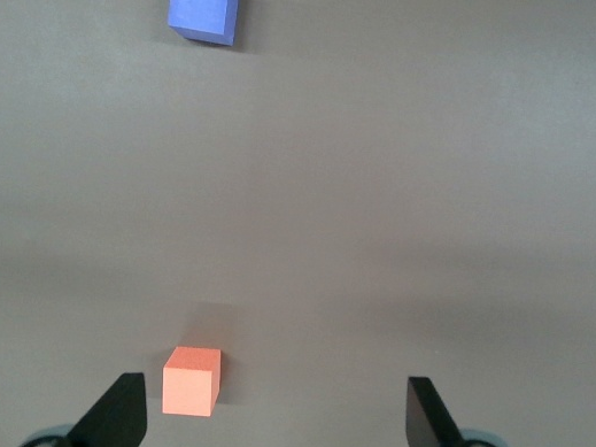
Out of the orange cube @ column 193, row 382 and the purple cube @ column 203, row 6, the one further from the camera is the orange cube.
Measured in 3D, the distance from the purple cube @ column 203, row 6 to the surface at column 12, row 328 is 48 cm.
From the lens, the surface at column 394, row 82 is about 53 cm away.
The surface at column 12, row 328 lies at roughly 60 cm from the camera.
